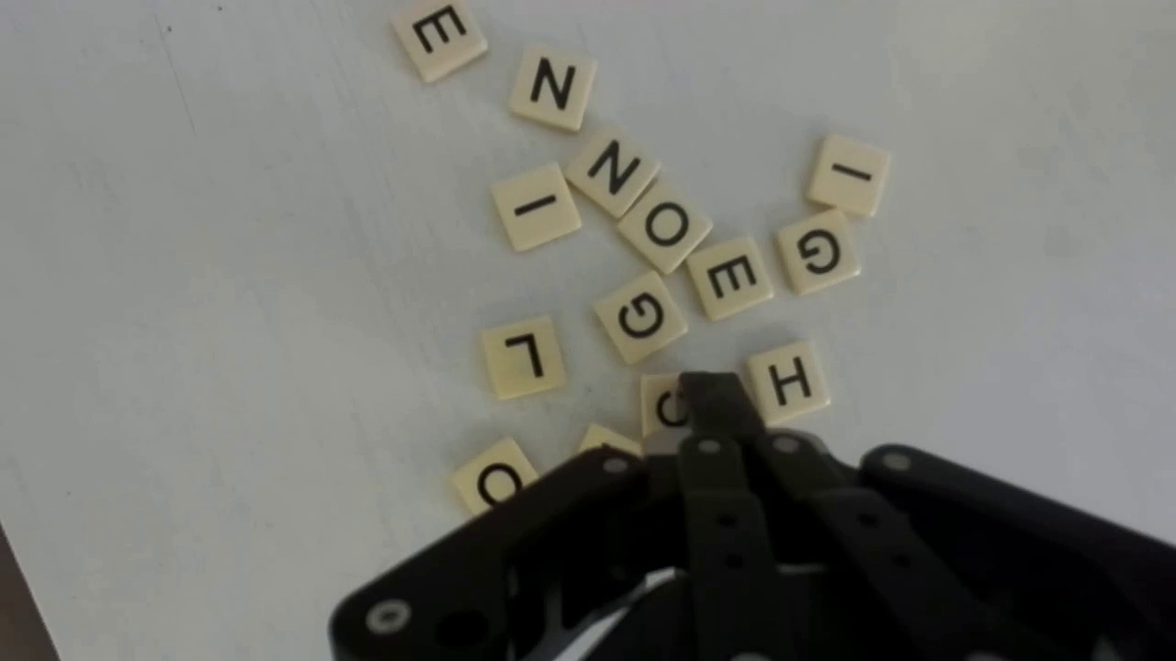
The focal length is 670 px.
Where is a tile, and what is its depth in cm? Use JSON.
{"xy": [851, 171], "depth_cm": 17.7}
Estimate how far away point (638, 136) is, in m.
0.176
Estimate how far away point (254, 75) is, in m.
0.169
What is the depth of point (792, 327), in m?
0.181
